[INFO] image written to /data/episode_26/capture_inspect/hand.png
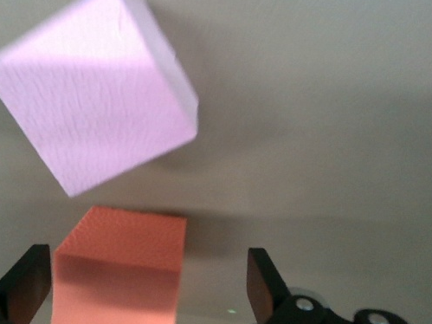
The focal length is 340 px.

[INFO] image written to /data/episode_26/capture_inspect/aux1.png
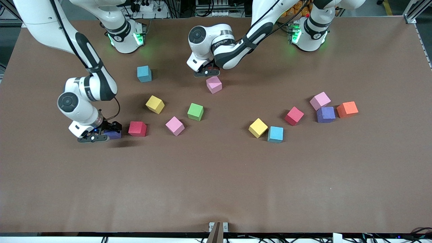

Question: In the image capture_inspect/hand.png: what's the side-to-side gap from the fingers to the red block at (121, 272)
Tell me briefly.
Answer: 1.1 centimeters to the left.

